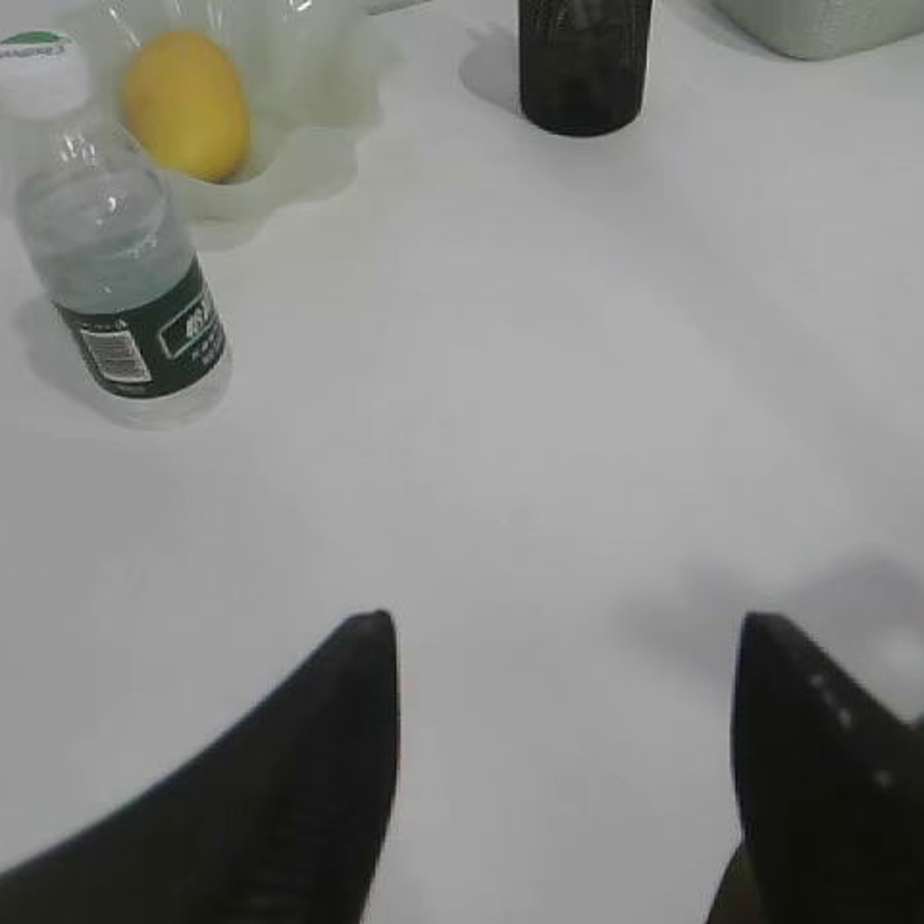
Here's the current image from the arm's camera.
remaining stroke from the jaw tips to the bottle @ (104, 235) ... 26.1 cm
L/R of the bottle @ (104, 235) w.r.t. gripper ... Left
